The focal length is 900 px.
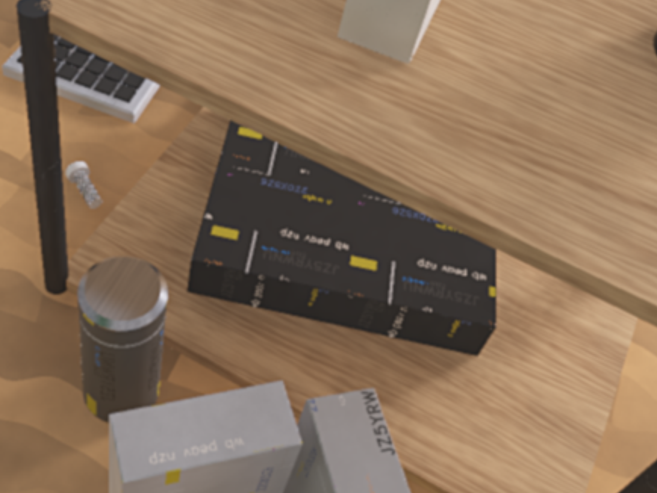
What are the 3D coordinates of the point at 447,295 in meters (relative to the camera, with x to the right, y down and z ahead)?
(0.086, 0.035, 0.666)

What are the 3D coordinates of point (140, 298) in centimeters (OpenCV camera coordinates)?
(-11.1, 3.1, 52.5)

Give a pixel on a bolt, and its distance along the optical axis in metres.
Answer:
[84, 183], 0.716 metres

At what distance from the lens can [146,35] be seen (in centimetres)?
46.3

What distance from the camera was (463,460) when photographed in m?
0.64

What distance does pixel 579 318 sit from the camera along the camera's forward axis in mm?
733

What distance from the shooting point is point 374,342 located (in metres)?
0.68

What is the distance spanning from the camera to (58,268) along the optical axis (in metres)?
0.64

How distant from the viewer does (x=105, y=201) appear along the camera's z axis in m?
0.73

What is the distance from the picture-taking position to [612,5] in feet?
1.82

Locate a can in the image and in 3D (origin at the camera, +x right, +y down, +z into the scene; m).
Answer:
[121, 334], at (-0.121, 0.051, 0.519)

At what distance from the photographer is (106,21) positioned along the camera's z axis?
464 millimetres

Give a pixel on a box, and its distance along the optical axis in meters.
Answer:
(338, 251), 0.671 meters
